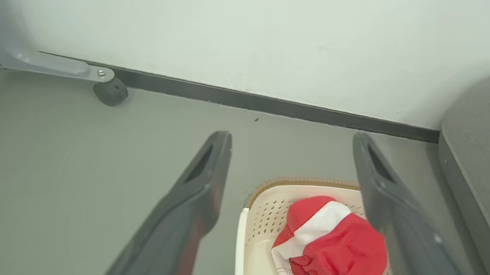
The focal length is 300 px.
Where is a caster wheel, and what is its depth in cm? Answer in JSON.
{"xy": [109, 90], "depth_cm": 62.6}
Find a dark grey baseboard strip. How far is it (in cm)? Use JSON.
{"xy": [146, 81], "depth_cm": 69.2}
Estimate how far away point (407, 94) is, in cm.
74.7
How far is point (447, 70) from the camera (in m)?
0.696
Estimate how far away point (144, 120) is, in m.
0.651
